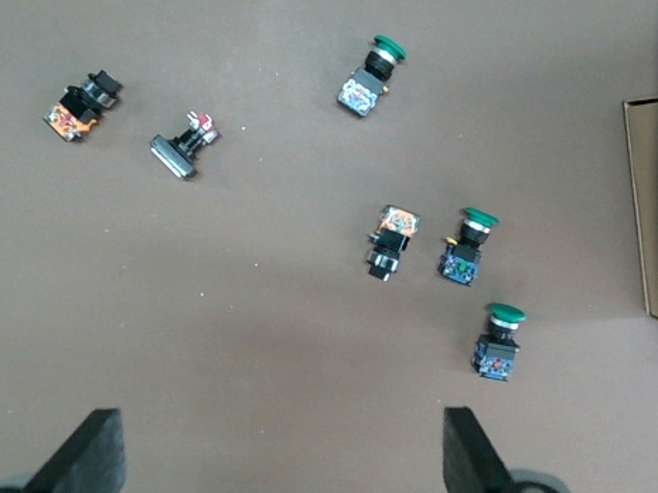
What distance separates pixel 70,23 from the camera?
21.2 inches
Where along the depth axis is pixel 580,341, counting from the camera?
24.4 inches
So how far is pixel 314,212 from pixel 493,332?
9.2 inches
